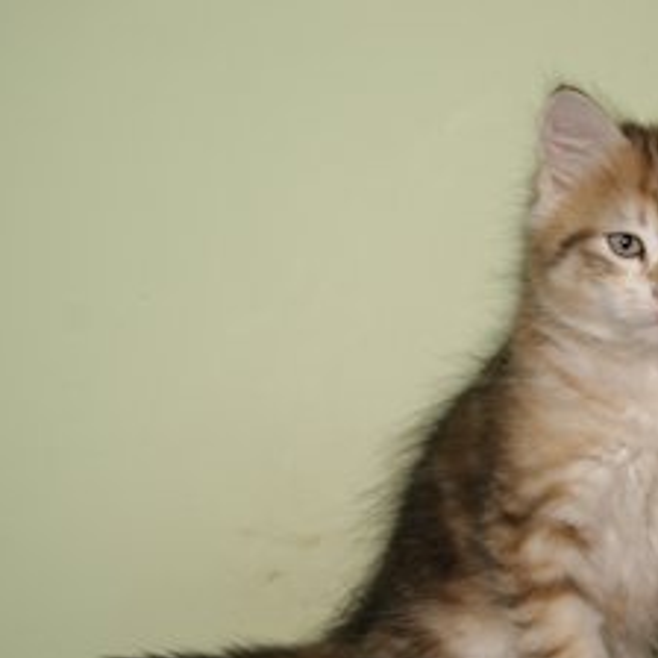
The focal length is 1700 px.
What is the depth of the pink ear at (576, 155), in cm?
68.3
